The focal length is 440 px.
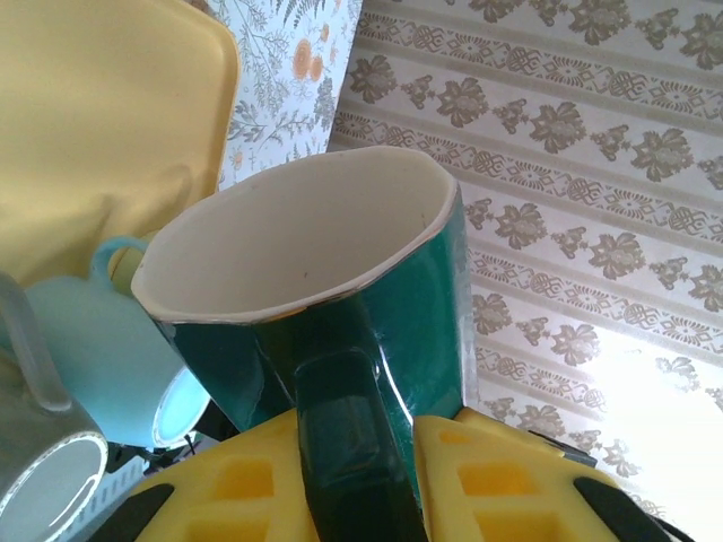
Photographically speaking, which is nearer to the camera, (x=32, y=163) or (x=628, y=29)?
(x=32, y=163)

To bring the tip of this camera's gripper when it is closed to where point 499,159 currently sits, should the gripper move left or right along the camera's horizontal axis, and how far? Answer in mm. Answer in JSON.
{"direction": "right", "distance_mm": 188}

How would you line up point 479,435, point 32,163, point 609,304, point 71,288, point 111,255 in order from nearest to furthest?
point 479,435 < point 32,163 < point 71,288 < point 111,255 < point 609,304

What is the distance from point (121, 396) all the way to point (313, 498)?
0.683ft

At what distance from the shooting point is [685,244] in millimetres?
582

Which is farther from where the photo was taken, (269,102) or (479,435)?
(269,102)

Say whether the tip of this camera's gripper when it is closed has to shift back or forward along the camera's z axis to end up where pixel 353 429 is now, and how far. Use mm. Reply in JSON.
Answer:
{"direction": "back", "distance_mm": 24}

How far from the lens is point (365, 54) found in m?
0.638

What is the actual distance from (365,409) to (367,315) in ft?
0.083

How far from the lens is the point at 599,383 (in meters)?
0.652

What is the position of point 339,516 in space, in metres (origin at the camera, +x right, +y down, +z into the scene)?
(-0.004, 0.035, 0.062)

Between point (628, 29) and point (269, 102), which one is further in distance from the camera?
point (628, 29)

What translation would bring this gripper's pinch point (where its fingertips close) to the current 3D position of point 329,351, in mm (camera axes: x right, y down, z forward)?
(-10, -17, 1)

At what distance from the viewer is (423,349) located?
0.112 metres

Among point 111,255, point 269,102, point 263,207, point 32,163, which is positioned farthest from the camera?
point 269,102

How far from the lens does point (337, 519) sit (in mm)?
62

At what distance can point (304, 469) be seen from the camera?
0.067 m

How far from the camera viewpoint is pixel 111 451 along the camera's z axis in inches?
14.47

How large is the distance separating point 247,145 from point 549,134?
40.8 cm

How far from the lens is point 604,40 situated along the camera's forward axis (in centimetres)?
55.6

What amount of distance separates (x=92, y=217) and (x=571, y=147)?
568 millimetres

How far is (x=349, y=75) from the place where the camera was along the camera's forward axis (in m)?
0.650

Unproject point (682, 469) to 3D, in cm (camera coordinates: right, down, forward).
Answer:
(46.9, 29.2, 64.3)

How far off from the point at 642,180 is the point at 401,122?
335 mm

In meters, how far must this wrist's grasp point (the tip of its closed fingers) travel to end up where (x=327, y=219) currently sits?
0.077

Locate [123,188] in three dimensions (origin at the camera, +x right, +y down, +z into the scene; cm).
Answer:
(-16.1, -5.6, 29.1)

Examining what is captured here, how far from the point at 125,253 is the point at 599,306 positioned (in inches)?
23.65
